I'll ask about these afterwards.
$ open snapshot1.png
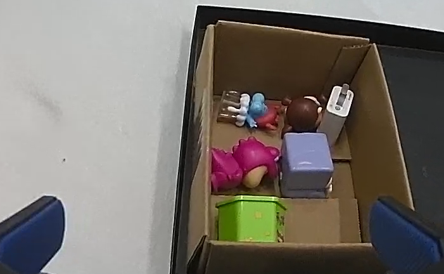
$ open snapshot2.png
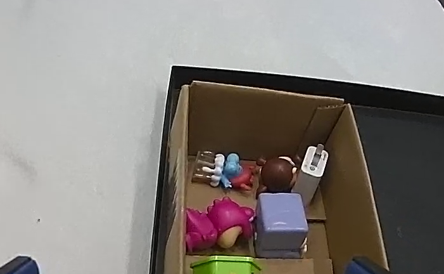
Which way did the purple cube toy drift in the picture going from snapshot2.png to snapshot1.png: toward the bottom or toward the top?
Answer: toward the top
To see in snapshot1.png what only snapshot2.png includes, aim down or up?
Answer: up
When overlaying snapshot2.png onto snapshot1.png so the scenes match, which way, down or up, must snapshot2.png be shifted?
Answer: up
